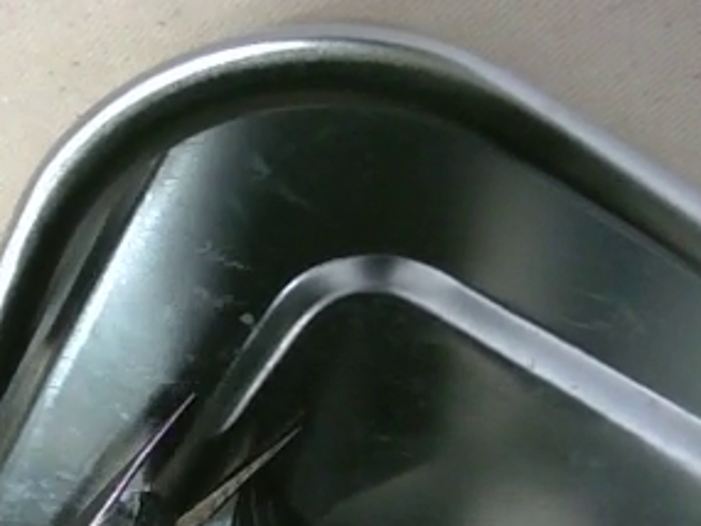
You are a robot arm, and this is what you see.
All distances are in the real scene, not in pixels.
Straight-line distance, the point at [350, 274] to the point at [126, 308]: 32 mm.
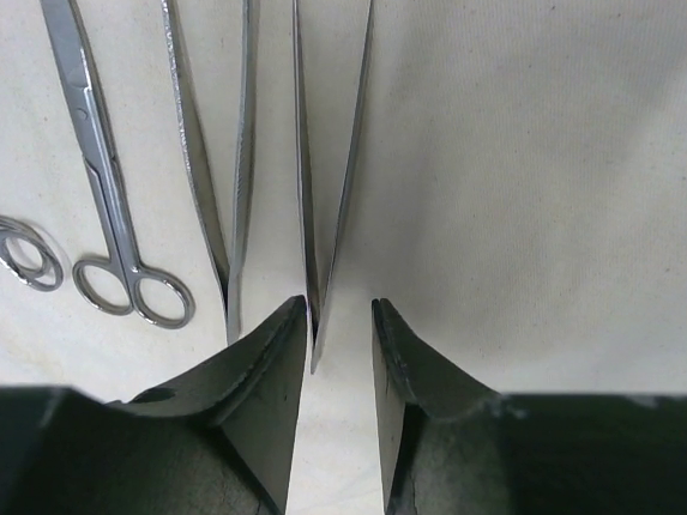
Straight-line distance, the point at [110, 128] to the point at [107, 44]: 26 mm.
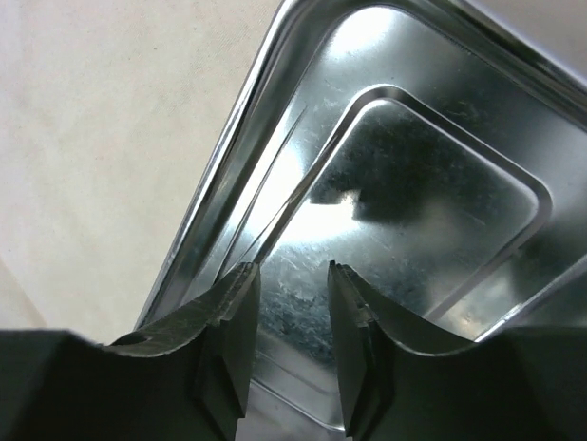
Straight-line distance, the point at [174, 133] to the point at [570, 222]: 178 mm.
